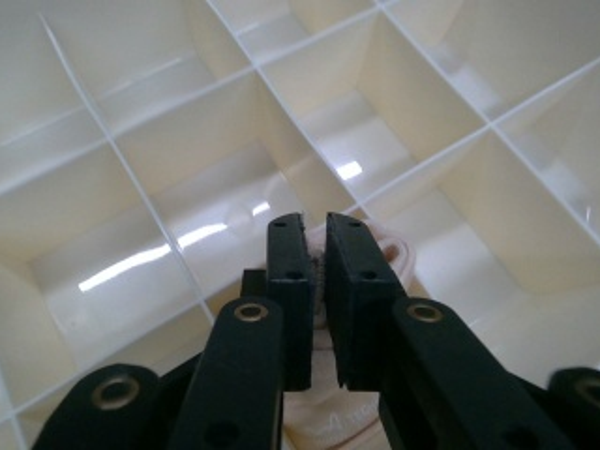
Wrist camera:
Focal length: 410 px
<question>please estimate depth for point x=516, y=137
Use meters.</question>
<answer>0.19 meters</answer>
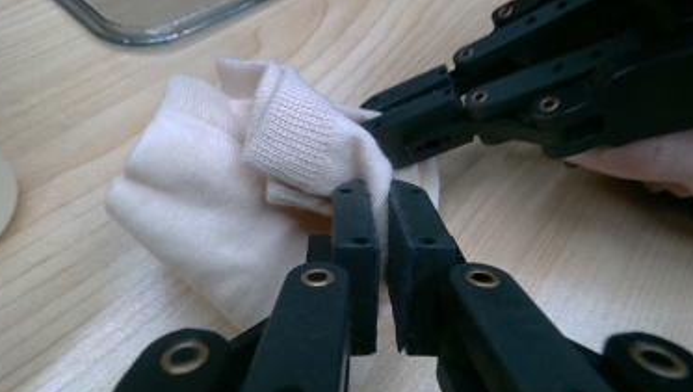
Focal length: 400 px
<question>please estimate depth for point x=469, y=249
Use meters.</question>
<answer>0.16 meters</answer>
